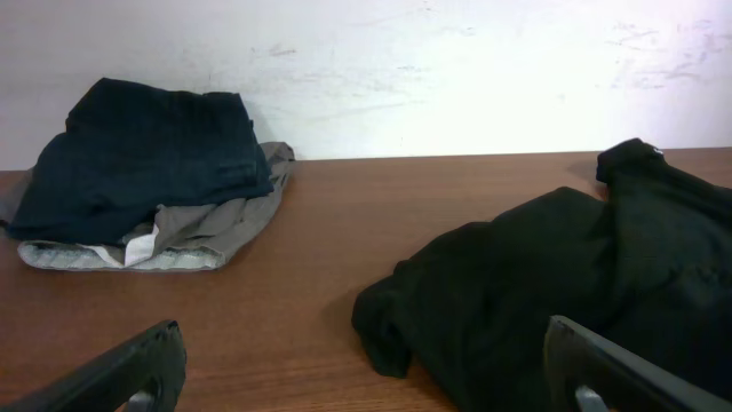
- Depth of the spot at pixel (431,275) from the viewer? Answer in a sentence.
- In camera coordinates, the spot at pixel (431,275) has a depth of 13.5 inches.
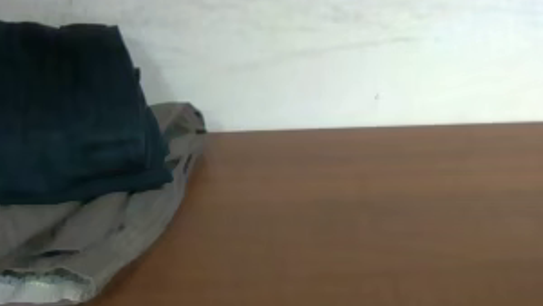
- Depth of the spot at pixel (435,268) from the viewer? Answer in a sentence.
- In camera coordinates, the spot at pixel (435,268) has a depth of 15.7 inches.
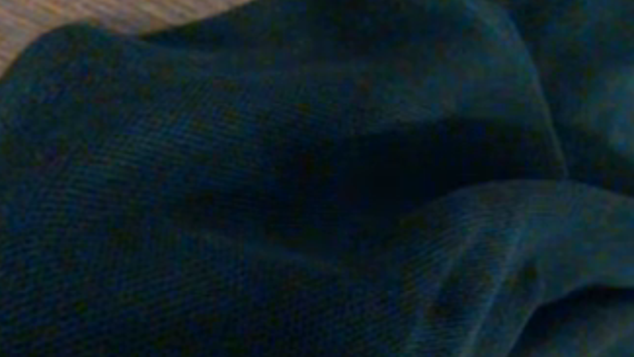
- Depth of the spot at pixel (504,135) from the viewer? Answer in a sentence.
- In camera coordinates, the spot at pixel (504,135) has a depth of 5.7 inches.
